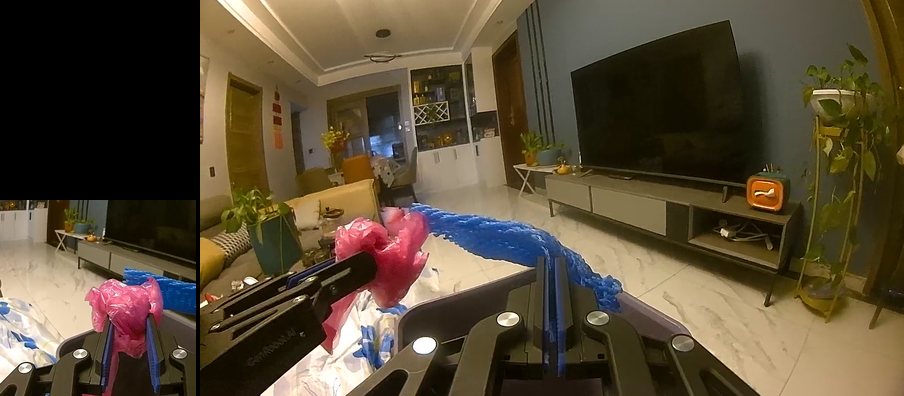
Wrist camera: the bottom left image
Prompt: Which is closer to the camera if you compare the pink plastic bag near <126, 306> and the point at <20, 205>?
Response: The pink plastic bag near <126, 306>

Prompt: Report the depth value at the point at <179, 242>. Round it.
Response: 1.4 meters

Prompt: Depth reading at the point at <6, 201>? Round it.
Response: 3.9 meters

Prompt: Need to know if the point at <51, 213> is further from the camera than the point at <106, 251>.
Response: Yes

